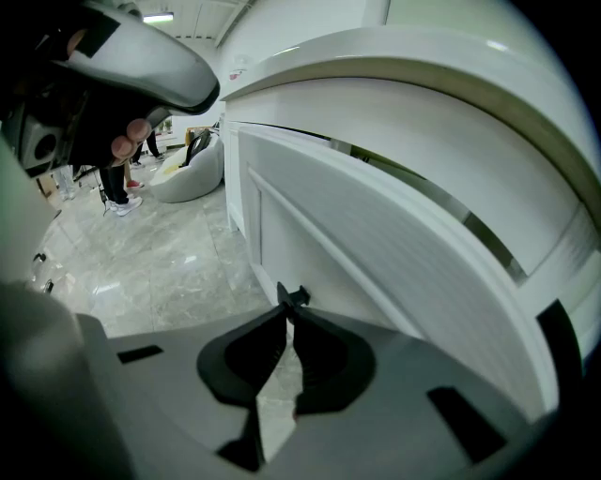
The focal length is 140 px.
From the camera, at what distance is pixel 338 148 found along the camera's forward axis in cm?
17.8

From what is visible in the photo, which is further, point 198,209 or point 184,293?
point 198,209

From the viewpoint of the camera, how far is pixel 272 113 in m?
0.250

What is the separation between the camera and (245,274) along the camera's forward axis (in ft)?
2.411

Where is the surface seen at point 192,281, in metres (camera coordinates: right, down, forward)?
(-0.544, 0.218, 0.634)

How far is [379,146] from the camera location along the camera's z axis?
0.128 m

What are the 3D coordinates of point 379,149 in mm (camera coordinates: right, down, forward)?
(94, -102, 129)

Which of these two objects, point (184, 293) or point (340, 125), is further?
point (184, 293)

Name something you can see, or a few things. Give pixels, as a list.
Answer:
- small black handle (293,296)
- panel (376,245)

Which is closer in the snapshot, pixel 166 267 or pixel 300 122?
pixel 300 122

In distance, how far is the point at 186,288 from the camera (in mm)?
600

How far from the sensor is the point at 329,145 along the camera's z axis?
0.183 metres

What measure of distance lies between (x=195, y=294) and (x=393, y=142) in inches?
33.44

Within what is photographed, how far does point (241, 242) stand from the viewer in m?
0.893

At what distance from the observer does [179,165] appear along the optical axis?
4.065 feet

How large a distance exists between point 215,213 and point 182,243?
379 mm

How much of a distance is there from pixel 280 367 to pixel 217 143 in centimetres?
167.5

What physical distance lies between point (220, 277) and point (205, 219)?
22.24 inches
